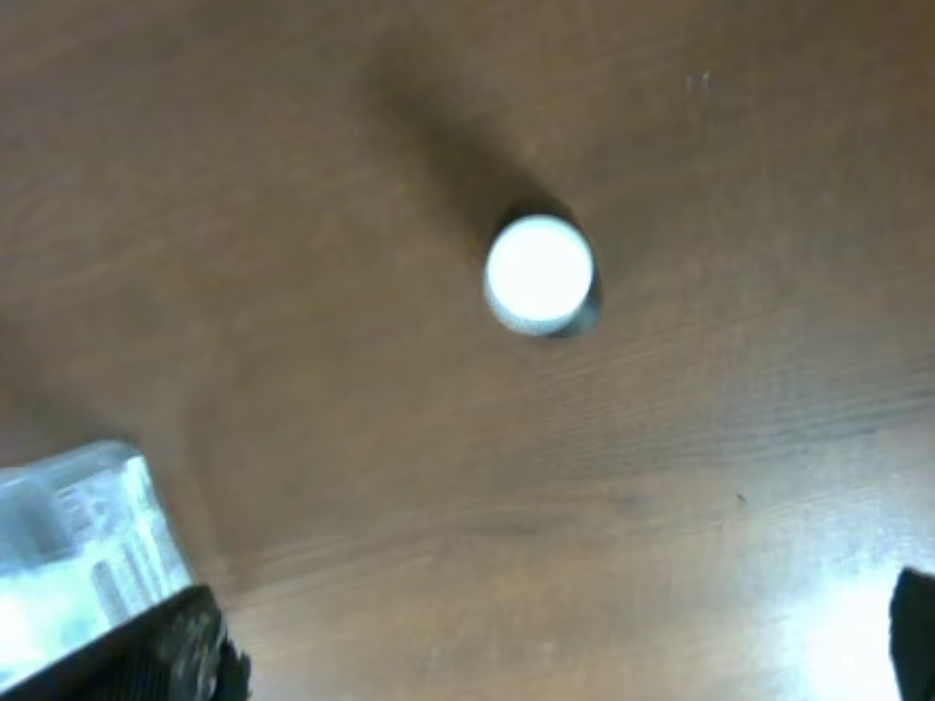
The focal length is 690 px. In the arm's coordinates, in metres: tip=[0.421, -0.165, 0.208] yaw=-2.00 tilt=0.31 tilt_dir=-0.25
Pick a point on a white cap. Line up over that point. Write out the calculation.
White cap: at (538, 270)
Spot straight below the gripper: (559, 387)
Error right in the picture ≈ -0.004 m
Error up in the picture ≈ 0.050 m
Picture right, in the arm's axes = (cos(yaw), sin(yaw)) = (cos(-2.00), sin(-2.00)) = (-0.416, -0.909)
Picture up, in the arm's axes = (-sin(yaw), cos(yaw)) = (0.909, -0.416)
Move = error right × picture right + error up × picture up = -0.004 × (-0.416, -0.909) + 0.050 × (0.909, -0.416) = (0.047, -0.017) m
New position = tip + move = (0.421, -0.165) + (0.047, -0.017) = (0.468, -0.182) m
Distance to move = √(0.047² + (-0.017)²) = 0.050 m
Lined up to begin with (within 0.02 m)? 0.050 ≥ 0.02, so no
